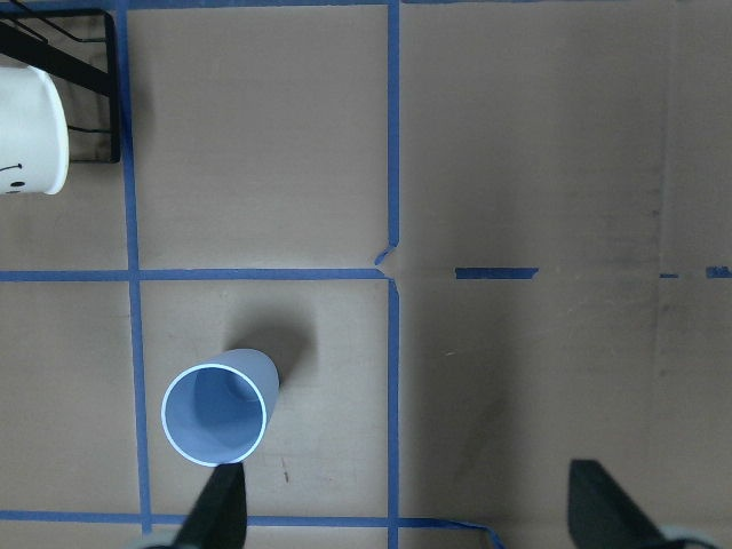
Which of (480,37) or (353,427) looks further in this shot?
(353,427)

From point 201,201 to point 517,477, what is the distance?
0.39m

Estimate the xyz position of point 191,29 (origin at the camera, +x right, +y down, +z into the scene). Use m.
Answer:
(-0.158, -0.215, 0.465)

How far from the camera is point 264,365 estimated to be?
1.524 feet

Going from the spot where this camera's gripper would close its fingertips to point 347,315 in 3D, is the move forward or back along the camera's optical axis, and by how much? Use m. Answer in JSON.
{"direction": "forward", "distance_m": 0.327}

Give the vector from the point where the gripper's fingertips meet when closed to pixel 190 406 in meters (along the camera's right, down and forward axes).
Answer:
(-0.160, 0.050, 0.274)

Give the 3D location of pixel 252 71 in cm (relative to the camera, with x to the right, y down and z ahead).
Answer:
(-10.5, -17.9, 46.7)

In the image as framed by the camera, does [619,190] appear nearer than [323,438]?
Yes

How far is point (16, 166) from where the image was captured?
0.36 metres

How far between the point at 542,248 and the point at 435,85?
173 millimetres

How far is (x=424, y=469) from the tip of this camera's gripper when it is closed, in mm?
363

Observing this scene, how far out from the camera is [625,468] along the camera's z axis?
1.614ft

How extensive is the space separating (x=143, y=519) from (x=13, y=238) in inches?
11.64

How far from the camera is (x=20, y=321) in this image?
0.50m

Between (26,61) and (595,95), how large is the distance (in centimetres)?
43.9

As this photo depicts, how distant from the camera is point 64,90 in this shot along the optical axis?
472 mm

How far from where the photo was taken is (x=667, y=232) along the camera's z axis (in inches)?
18.46

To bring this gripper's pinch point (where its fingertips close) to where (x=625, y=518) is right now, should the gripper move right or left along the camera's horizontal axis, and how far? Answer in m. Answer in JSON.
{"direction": "right", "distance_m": 0.043}

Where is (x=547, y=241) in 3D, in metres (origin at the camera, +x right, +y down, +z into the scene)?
(0.158, -0.029, 0.473)

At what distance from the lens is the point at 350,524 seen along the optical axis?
0.51 metres

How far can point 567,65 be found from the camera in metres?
0.46

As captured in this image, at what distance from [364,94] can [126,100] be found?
0.700ft

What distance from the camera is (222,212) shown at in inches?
18.95

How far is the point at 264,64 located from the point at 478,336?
310 millimetres
